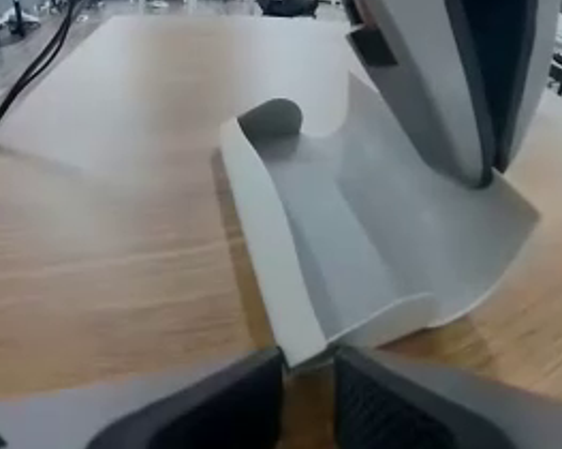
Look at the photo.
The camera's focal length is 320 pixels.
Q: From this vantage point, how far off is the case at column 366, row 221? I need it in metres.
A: 0.161 metres.
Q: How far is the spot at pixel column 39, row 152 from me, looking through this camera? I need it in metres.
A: 0.213 metres.
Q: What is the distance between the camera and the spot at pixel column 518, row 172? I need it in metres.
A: 0.237 metres.
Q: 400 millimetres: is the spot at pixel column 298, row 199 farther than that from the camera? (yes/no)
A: No.
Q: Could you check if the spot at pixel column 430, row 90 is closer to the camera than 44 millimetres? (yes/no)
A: No.
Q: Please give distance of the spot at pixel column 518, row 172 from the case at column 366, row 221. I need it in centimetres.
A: 18.6 centimetres.
